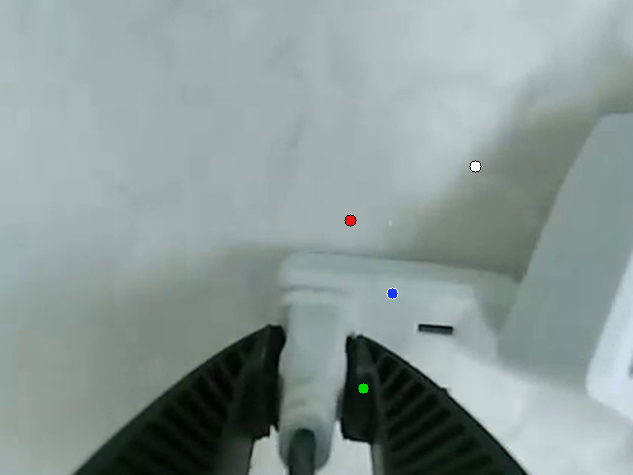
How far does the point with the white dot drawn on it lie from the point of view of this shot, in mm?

124

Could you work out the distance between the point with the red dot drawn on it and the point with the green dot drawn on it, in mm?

31

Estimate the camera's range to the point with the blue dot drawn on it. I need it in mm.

128

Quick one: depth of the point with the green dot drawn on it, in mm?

118

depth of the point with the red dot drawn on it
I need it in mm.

128

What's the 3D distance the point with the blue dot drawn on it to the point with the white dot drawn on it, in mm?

28

